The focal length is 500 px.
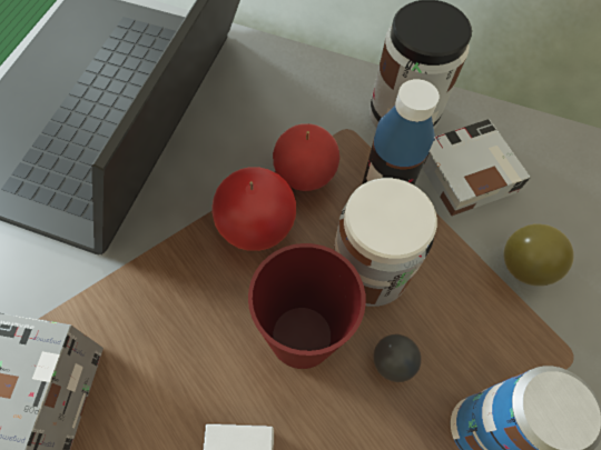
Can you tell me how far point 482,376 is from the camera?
0.439 metres

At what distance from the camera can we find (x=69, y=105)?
21.56 inches

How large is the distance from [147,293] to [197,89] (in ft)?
0.818

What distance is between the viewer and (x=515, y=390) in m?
0.307

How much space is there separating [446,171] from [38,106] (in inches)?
17.54

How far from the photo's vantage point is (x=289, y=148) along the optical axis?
0.472 m

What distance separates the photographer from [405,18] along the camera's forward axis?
460 mm

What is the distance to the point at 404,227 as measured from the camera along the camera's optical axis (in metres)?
0.376

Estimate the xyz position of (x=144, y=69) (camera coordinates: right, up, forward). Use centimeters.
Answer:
(-18.1, 18.0, 57.4)

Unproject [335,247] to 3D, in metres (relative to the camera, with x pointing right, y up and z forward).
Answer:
(0.030, -0.019, 0.426)

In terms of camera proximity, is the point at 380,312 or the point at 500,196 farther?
the point at 500,196

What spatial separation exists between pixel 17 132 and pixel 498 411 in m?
0.527

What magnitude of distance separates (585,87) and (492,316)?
0.412m

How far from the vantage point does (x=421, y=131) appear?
399 mm

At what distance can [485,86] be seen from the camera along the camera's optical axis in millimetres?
751

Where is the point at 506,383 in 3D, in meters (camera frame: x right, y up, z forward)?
(0.134, -0.104, 0.329)

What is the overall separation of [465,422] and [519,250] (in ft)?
0.522

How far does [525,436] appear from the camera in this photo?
0.296 metres
